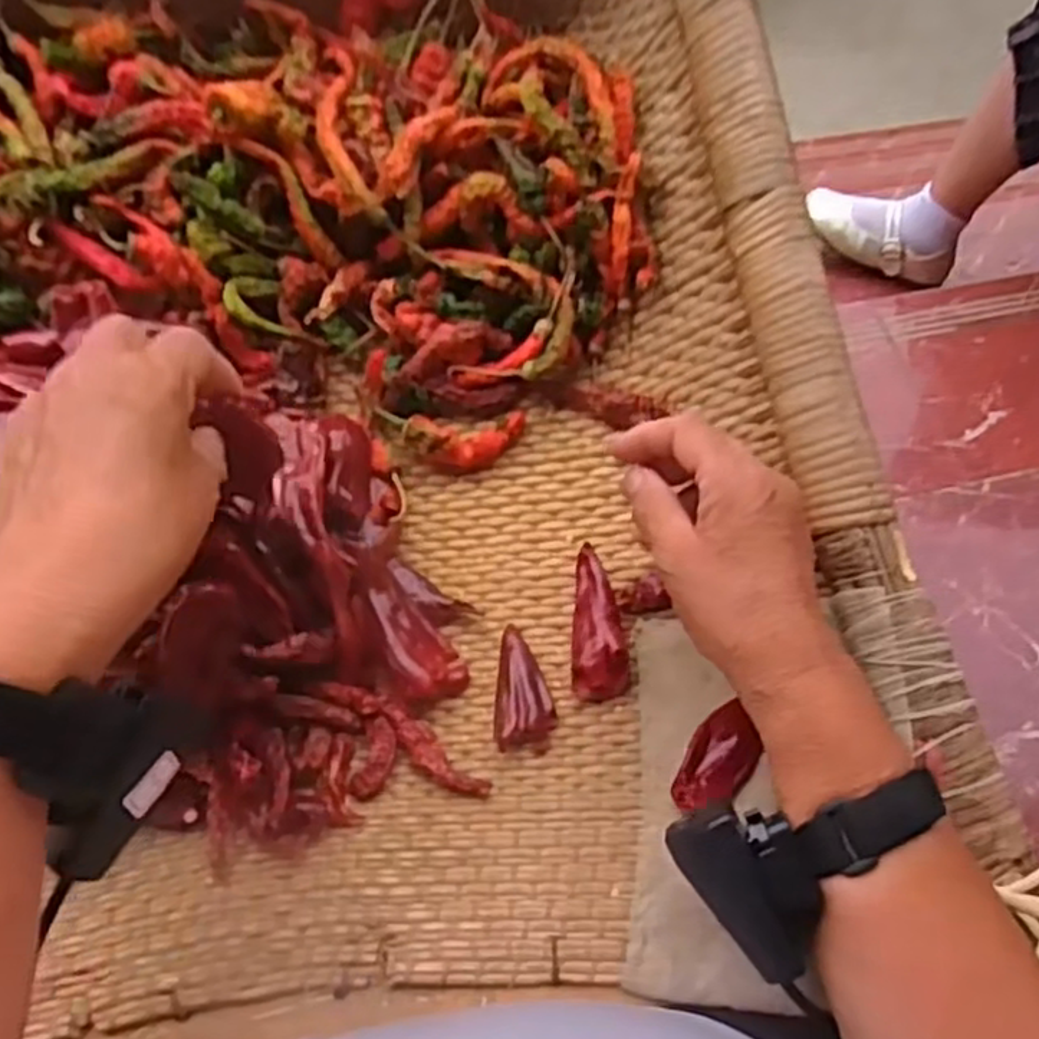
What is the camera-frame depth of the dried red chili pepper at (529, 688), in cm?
45.8
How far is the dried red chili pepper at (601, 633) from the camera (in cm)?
46.5
